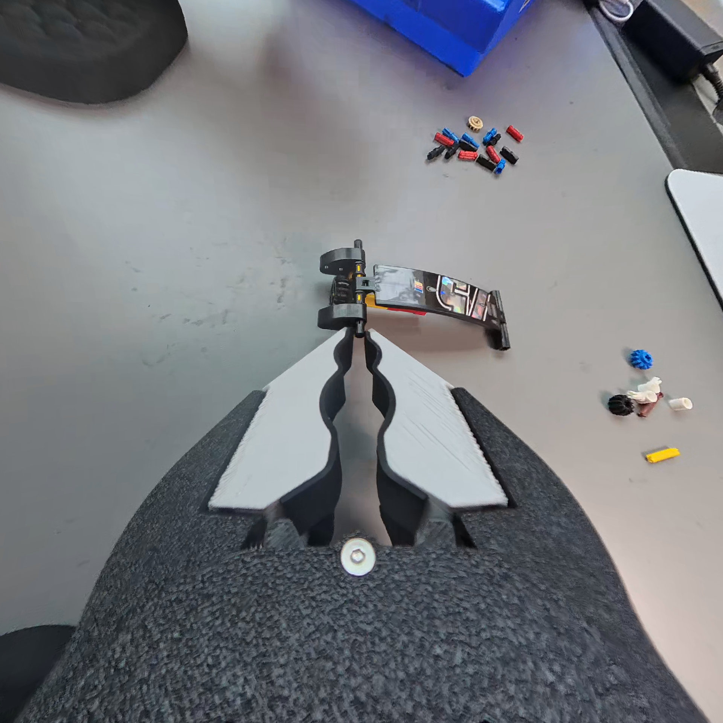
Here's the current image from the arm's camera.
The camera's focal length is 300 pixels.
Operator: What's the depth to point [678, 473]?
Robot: 191 mm
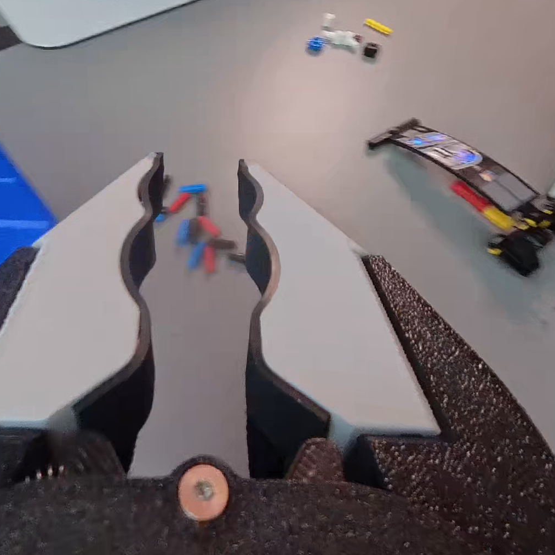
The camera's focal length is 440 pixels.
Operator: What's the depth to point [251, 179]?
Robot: 119 mm
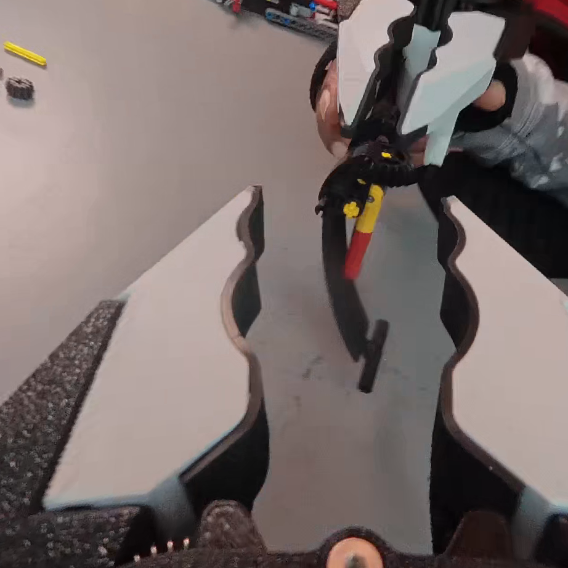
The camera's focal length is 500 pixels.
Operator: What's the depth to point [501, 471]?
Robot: 64 mm
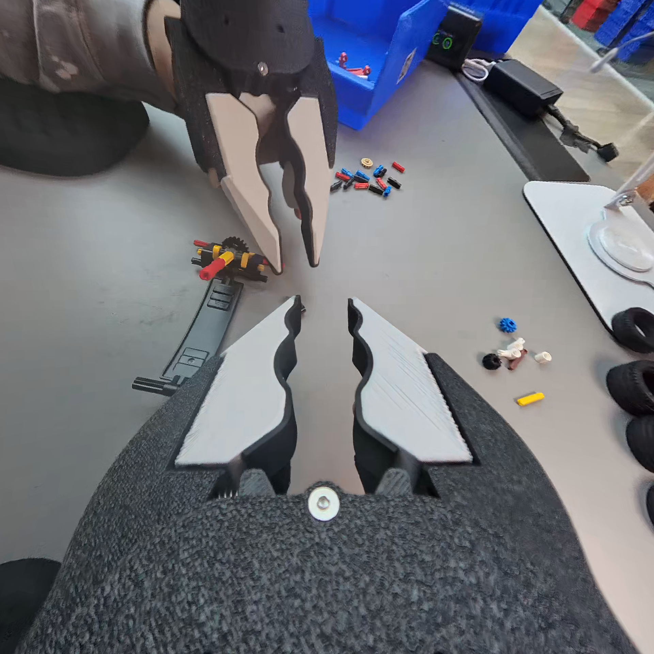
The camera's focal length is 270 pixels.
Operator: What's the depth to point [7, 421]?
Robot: 150 mm
